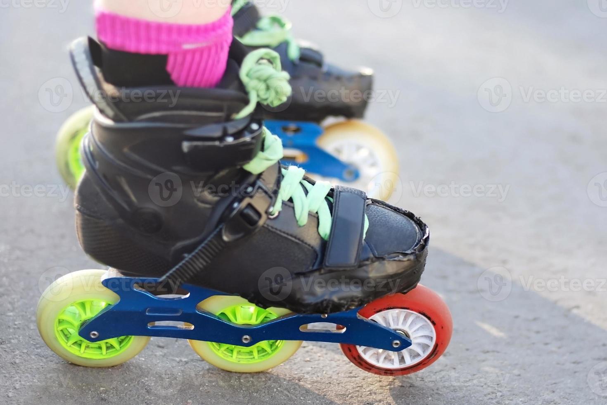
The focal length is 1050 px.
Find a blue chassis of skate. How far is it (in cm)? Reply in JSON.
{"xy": [219, 329], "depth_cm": 89.4}
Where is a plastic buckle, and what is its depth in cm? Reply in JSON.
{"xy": [248, 212], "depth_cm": 81.7}
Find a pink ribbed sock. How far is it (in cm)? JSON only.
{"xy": [173, 42], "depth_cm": 78.1}
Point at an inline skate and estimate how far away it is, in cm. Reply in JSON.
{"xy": [231, 236], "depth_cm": 82.4}
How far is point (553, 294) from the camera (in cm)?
112.3
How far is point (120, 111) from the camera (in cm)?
79.2
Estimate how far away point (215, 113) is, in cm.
79.9
